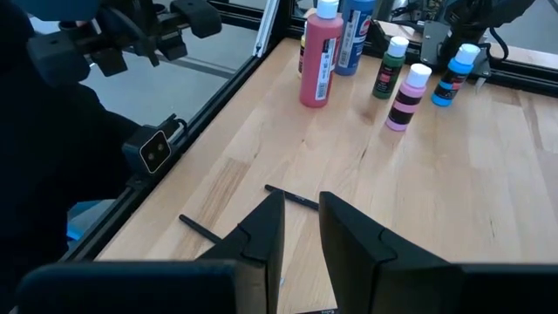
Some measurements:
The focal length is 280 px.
The cap seen at <419, 73> should sit in the middle of the final image. Trimming is not allowed, only adding canvas: which side, left or right? -> right
To close the sideways distance to the pink bottle seen at <324, 27>, should the arm shift left or right as seen by the wrist camera? -> right
To slide the pink bottle seen at <324, 27> toward the cap seen at <419, 73>, which way do I push it, right or left, from the camera's view? -> right
